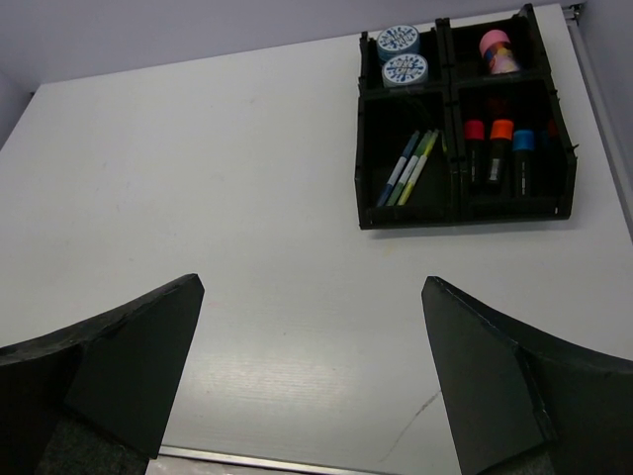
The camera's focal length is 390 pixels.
### Tell which is farther away: the point at (x=158, y=379) or the point at (x=608, y=242). Answer in a sentence.
The point at (x=608, y=242) sits farther back.

### Tell which is farther away: the point at (x=271, y=56) or the point at (x=270, y=173). Answer in a sentence.
The point at (x=271, y=56) sits farther back.

### Tell which is farther away: the point at (x=259, y=460) or the point at (x=322, y=255). Answer in a sentence.
The point at (x=322, y=255) sits farther back.

### Could you estimate how far the point at (x=19, y=72) is from the camera? [cm] Tell me briefly.
Looks like 89 centimetres.

### Find the distance between the point at (x=608, y=242) and the point at (x=259, y=460). [cm] Tell me briefly.
Roughly 47 centimetres in a straight line.

